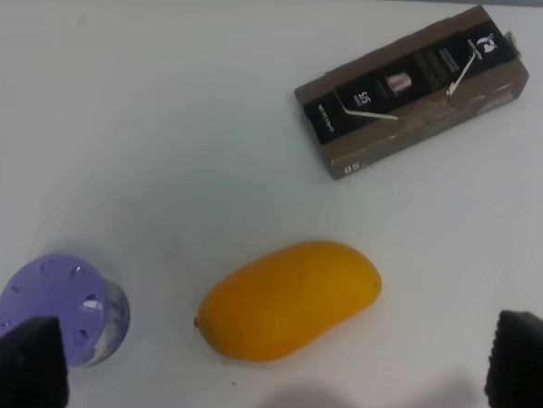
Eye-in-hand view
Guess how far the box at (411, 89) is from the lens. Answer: 0.382 m
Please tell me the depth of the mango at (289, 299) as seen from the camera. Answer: 0.335 m
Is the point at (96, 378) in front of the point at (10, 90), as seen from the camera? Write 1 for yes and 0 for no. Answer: 1
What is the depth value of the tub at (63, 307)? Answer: 0.360 m
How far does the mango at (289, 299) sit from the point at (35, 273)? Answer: 0.171 m
